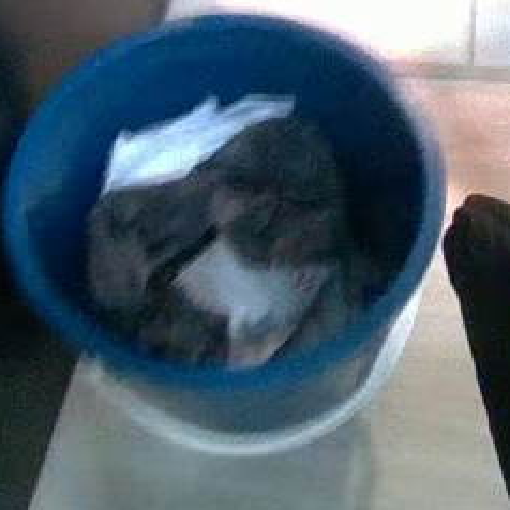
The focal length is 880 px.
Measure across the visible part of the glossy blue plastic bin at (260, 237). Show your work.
True size ≈ 28.1 cm
Edges: (13, 157), (419, 289)
Apparent size = √((419 - 13)² + (289 - 157)²) = 427 px
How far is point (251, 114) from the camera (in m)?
0.694
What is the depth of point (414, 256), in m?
0.525
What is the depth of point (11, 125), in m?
0.642
